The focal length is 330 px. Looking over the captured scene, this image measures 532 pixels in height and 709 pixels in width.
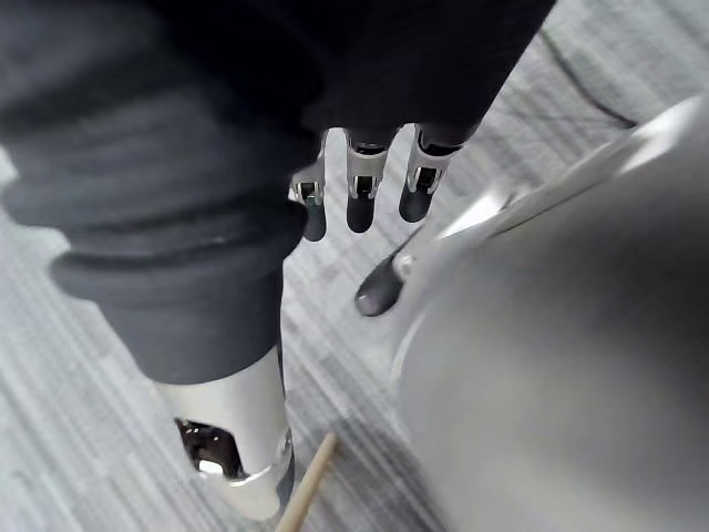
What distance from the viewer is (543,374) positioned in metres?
0.129

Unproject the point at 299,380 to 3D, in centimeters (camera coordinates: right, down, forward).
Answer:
(-8.4, 19.0, 61.5)

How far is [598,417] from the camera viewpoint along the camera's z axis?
11.1 cm

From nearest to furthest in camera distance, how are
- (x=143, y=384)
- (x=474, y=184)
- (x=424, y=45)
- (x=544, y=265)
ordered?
(x=424, y=45) → (x=544, y=265) → (x=474, y=184) → (x=143, y=384)

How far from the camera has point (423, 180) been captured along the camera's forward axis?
159mm

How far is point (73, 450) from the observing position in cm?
76.3

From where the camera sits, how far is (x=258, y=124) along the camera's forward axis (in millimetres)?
45

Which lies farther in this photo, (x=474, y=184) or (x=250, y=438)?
(x=474, y=184)

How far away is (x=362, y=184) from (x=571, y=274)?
9.8 cm

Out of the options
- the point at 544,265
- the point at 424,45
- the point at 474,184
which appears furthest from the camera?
the point at 474,184

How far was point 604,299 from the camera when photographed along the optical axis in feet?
0.391

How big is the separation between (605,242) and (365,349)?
48.3 cm

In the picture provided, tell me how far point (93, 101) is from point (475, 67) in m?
0.068

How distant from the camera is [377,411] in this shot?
577 mm

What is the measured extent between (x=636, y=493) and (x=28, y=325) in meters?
1.105

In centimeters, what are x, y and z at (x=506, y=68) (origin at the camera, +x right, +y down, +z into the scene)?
(3.6, -4.7, 7.6)

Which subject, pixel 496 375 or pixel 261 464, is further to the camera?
pixel 496 375

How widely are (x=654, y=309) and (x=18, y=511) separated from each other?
4.344 feet

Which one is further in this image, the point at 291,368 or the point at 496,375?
the point at 291,368

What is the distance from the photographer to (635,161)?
0.129 metres

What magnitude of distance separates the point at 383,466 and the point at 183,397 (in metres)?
0.604

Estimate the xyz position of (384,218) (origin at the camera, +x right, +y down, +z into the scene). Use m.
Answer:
(0.068, -0.101, 0.575)

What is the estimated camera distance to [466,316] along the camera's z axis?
0.171 metres
